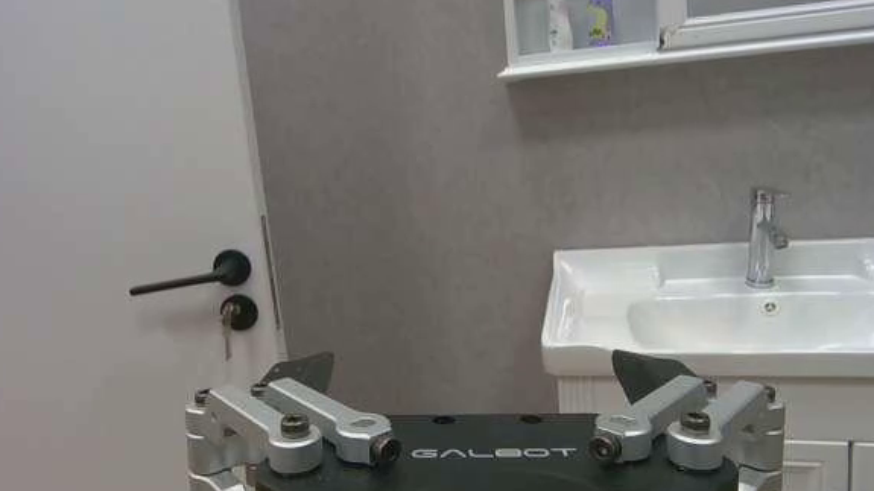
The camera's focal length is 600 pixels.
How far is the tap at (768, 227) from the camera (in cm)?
118.8
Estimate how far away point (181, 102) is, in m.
0.805
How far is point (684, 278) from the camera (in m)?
1.230
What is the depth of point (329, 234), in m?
1.424
